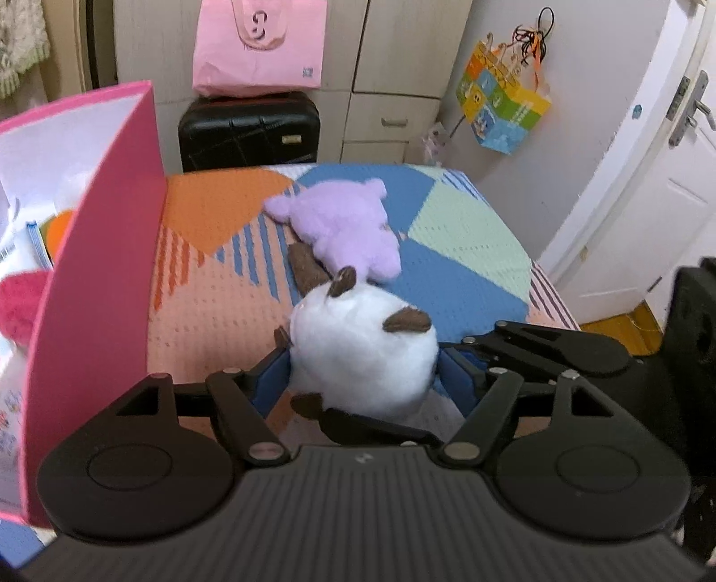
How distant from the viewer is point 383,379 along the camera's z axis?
13.1 centimetres

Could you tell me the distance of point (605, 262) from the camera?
0.812m

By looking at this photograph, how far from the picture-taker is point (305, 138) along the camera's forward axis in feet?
2.500

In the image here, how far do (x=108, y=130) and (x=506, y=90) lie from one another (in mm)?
774

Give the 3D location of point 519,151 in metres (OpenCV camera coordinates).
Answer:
(0.419, -0.330, 0.775)

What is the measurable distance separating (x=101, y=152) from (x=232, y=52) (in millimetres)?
580

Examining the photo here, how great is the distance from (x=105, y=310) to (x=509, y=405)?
0.543 ft

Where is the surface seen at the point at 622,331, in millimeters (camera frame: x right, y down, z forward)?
(1213, 263, 1189)

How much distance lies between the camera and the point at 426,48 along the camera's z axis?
878mm

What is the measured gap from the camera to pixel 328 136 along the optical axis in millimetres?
1040

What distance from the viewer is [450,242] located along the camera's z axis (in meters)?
0.297

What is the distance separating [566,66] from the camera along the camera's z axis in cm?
55.7

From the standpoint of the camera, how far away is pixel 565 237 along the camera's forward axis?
721 mm

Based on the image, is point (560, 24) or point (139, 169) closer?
point (139, 169)

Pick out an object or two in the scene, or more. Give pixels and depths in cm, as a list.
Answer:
- pink box (99, 268): 11.8 cm
- purple plush (345, 228): 23.4 cm
- bed (466, 250): 29.4 cm
- white plush toy (363, 345): 13.4 cm

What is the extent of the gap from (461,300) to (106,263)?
0.784ft

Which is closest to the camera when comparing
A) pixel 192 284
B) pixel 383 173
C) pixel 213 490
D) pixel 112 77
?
pixel 213 490

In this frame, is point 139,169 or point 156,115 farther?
point 156,115
